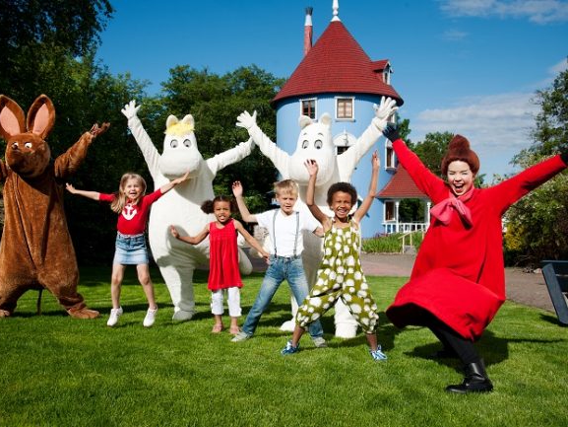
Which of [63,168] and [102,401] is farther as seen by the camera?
[63,168]

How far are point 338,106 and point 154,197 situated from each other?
1937 cm

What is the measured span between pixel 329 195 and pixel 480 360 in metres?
1.82

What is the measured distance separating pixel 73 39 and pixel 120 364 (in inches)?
436

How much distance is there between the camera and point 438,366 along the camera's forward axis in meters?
4.45

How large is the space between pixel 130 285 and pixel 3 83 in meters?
5.30

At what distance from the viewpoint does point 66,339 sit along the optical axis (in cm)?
499

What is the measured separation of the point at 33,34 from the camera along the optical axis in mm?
12281

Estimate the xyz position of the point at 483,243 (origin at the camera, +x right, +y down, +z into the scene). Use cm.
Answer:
(151, 22, 407)

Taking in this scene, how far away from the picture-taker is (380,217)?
25484mm

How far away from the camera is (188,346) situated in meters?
4.91

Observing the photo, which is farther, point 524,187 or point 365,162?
point 365,162

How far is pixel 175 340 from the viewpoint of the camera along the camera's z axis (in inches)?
203

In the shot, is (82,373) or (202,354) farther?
(202,354)

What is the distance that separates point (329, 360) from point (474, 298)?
1326mm

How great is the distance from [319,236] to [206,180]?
1868 mm

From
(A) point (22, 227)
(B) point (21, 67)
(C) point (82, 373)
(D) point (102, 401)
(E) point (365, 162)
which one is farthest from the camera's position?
(E) point (365, 162)

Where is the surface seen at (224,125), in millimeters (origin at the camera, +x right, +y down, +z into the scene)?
(-2828, -4196, 25606)

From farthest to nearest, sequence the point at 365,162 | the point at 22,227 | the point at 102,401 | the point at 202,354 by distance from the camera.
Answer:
the point at 365,162 > the point at 22,227 > the point at 202,354 > the point at 102,401

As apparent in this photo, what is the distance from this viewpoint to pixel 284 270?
5079 mm

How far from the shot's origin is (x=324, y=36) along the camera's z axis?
84.8 ft

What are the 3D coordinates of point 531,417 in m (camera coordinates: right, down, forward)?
(1.52, 1.25, 3.32)

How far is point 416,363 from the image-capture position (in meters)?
4.55
